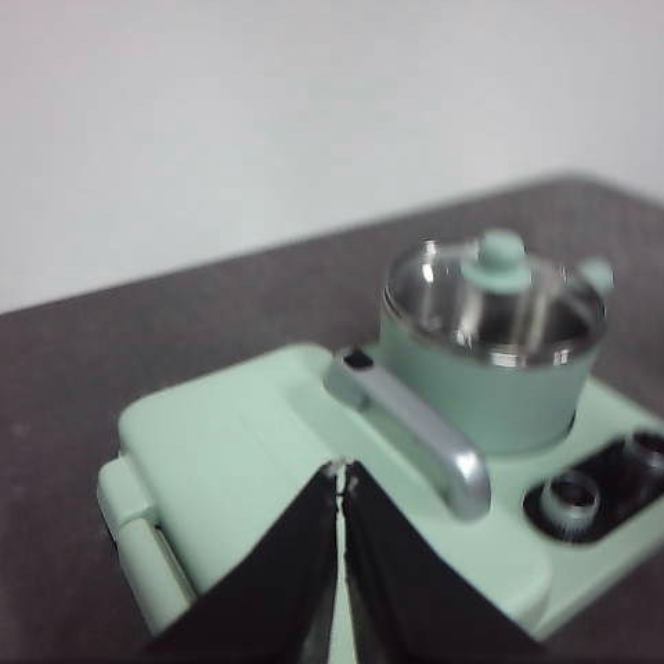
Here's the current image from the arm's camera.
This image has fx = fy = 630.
To line the gripper up with the lid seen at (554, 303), it needs to move 16.3 cm right.
To line the gripper up with the pot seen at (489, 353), it needs to move 9.2 cm right.
The gripper's remaining advance to be level with the lid is 35.8 cm.
Projected onto the approach axis, the distance from the fingertips to the pot comes to 26.1 cm.
